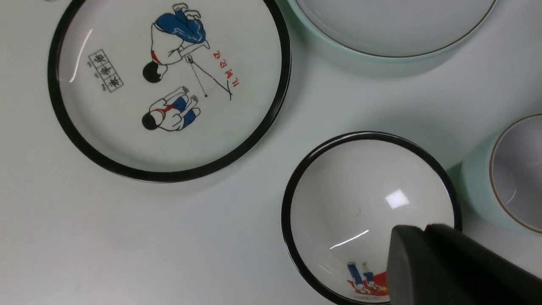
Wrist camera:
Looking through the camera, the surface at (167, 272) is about 29.2 centimeters away.
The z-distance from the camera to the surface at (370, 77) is 31.1 centimeters.
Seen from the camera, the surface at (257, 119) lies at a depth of 29.6 centimeters.
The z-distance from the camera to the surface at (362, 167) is 27.5 centimeters.
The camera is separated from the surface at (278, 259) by 29.1 centimeters.
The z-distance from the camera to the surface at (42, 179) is 30.7 centimeters.
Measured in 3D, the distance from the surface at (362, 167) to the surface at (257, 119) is 8.7 centimeters.
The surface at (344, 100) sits 30.9 centimeters from the camera.
